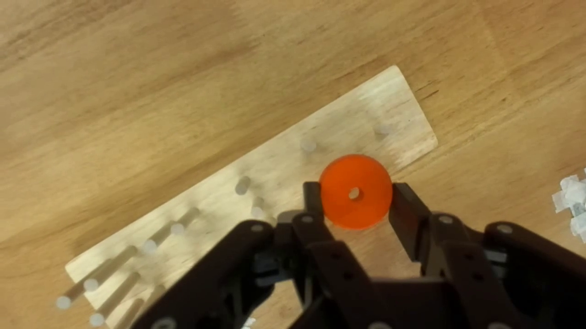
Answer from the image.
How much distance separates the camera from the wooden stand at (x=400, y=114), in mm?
It's about 192 millimeters away.
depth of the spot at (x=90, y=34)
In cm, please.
About 18.2 centimeters.
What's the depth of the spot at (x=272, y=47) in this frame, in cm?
Close to 19.2 centimeters.
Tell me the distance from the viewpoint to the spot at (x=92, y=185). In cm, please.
Roughly 19.1 centimeters from the viewpoint.
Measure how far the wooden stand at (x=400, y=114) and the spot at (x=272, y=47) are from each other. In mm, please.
Estimated: 83 millimeters.
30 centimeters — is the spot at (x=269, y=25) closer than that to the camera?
yes
